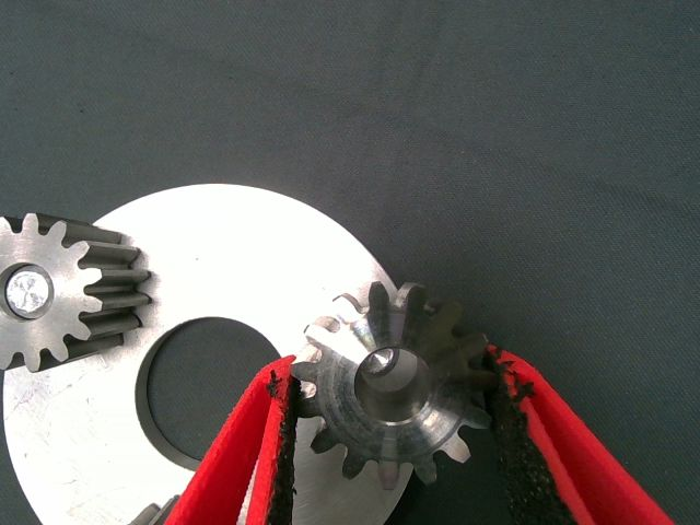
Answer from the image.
**Question:** The pale gear at (60, 293) is how far from the camera (millimetres)?
**Answer:** 112mm

**Question:** Which is closer to the camera if you compare the spot at pixel (489, 220) and the larger gear at (394, 396)?
**Answer:** the larger gear at (394, 396)

**Question:** How far is the spot at pixel (551, 410) from where the picture was taken (millimetres)?
**Answer:** 74mm

**Question:** Determine whether the spot at pixel (171, 85) is positioned at a distance of less than 64mm from the camera.
**Answer:** no

